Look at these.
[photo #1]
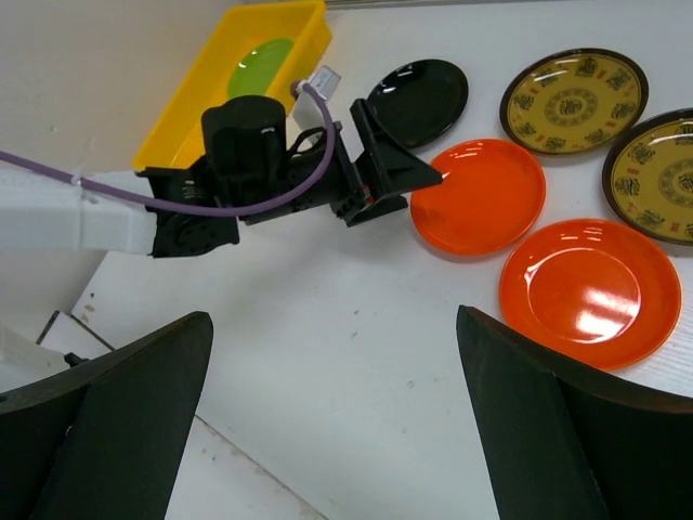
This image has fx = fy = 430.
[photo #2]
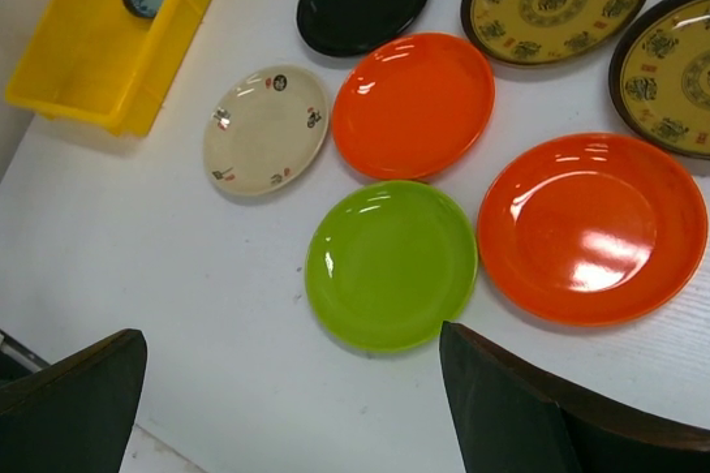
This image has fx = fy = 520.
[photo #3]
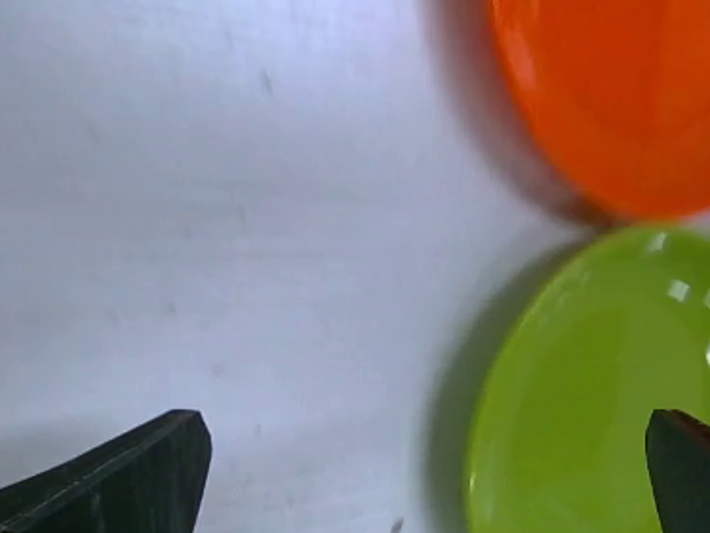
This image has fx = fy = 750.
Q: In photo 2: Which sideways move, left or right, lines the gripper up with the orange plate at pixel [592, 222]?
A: right
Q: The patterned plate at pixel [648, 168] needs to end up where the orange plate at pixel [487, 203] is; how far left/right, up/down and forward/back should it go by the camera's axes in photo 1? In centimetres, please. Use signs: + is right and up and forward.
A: [-14.3, -2.7, +6.0]
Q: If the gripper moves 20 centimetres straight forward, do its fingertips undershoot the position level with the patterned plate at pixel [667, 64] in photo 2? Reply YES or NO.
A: YES
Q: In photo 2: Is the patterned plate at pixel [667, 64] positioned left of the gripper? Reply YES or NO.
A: NO
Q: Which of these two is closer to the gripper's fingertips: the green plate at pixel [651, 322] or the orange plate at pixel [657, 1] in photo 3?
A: green plate
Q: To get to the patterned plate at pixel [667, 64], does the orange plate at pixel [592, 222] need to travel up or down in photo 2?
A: up
